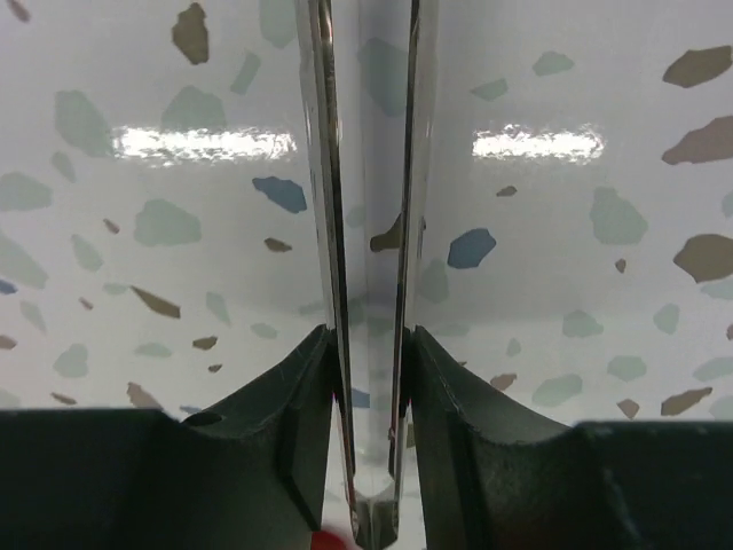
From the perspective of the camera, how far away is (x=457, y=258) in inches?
5.38

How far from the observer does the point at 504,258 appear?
136 mm

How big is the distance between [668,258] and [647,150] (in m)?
0.038

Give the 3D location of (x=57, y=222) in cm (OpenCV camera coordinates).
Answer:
(-9.6, -1.8, 13.5)

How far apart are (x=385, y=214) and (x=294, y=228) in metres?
0.027

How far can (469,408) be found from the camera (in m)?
0.080

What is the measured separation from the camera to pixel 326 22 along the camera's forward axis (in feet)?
0.325

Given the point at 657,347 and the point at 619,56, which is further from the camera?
the point at 657,347

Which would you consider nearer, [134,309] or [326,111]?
[326,111]

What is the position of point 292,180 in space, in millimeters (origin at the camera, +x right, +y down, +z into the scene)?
(-23, -28, 123)

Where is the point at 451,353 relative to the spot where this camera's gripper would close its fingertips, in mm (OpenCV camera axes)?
(29, 8, 13)

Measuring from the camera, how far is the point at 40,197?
5.11 inches

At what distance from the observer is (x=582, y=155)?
0.115 meters

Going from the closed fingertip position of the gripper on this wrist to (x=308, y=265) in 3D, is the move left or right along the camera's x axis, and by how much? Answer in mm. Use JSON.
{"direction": "left", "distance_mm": 19}

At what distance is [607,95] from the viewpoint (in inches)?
4.17

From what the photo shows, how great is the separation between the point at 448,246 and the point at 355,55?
0.058 meters

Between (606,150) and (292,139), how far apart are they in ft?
0.264

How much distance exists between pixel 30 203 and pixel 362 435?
0.147 metres

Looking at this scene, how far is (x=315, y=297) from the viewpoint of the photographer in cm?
14.9

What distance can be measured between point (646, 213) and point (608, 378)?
71mm

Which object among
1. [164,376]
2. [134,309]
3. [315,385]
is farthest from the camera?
[164,376]

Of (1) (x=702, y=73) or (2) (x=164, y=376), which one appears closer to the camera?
(1) (x=702, y=73)

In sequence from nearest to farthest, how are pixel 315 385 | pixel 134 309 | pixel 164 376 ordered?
1. pixel 315 385
2. pixel 134 309
3. pixel 164 376

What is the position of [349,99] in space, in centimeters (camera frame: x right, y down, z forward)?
(-0.6, -4.4, 10.9)

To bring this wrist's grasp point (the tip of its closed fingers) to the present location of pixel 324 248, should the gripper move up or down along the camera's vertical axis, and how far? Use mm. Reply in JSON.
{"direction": "up", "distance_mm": 28}

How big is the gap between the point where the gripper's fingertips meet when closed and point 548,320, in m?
0.059

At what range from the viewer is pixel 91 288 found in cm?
15.0
